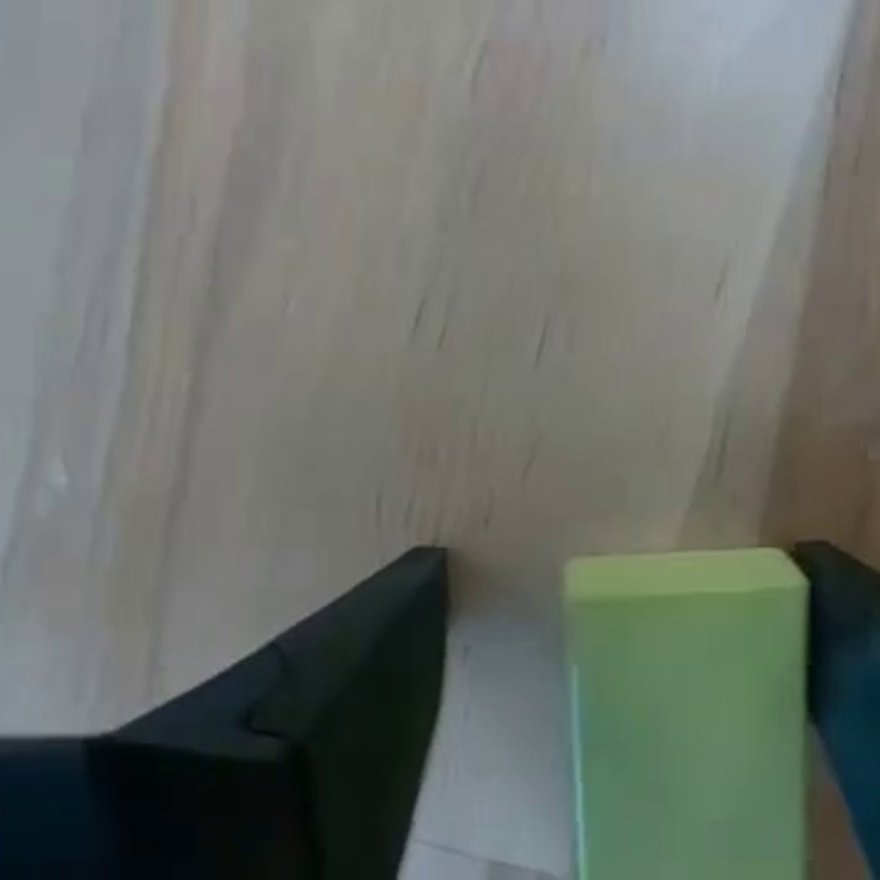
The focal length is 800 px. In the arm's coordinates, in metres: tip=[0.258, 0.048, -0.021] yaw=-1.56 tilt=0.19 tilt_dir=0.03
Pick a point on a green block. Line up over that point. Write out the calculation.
Green block: pixel (683, 619)
Where the gripper would land: (628, 585)
Error right in the image: about 0.003 m
Error up in the image: about 0.005 m, after correcting for the viewing angle (in raw pixels, the point is below the landing spot)
Image right, in the arm's axes = (cos(yaw), sin(yaw)) = (cos(-1.56), sin(-1.56)) = (0.011, -1.000)
Image up, in the arm's axes = (-sin(yaw), cos(yaw)) = (1.000, 0.011)
Move = error right * image right + error up * image up = 0.003 * (0.011, -1.000) + 0.005 * (1.000, 0.011) = (0.005, -0.003) m
New position = tip + move = (0.258, 0.048) + (0.005, -0.003) = (0.263, 0.045) m
Distance to move = sqrt(0.005^2 + (-0.003)^2) = 0.006 m
Lined up before moving (within 0.02 m)? 0.006 < 0.02, so yes
